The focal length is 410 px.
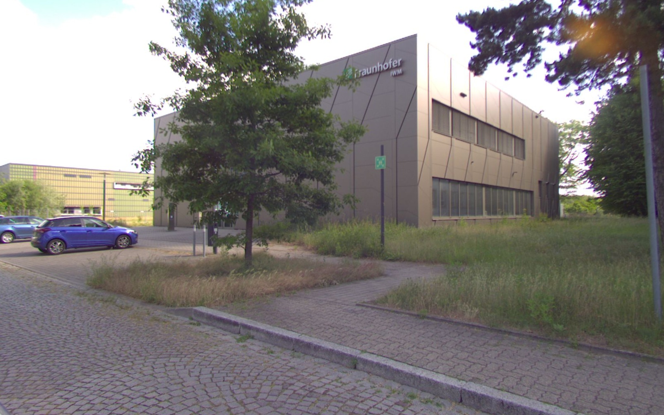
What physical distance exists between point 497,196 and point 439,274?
138 feet

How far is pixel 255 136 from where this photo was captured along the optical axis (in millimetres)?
9734

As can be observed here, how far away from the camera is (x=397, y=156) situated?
2116 cm

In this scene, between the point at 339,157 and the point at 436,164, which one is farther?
the point at 436,164

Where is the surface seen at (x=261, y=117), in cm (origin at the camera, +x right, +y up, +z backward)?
(-156, 194, -903)

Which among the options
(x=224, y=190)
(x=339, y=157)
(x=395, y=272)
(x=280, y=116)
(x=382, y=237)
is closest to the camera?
(x=224, y=190)

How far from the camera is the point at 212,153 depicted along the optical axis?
925 cm

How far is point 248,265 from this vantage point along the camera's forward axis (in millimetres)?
9669

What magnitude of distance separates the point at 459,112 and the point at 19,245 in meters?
25.8

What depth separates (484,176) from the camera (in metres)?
27.0

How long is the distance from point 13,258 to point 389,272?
14.7 m

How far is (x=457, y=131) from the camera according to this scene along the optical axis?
24664mm

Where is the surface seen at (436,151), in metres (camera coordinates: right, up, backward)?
(5.59, 2.89, -22.28)

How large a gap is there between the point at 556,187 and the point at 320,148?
40444mm

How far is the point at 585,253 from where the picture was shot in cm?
1266

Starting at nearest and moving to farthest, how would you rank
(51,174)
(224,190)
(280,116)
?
(224,190), (280,116), (51,174)

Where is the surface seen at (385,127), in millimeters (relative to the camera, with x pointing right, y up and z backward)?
(2799, 4080, -21701)

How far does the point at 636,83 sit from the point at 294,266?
7.89 metres

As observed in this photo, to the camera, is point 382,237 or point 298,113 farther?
point 382,237

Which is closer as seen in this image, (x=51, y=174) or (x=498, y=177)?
(x=498, y=177)

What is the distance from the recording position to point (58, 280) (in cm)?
1038

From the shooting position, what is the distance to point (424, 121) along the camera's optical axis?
21.1 meters

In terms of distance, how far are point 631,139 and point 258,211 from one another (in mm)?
43396
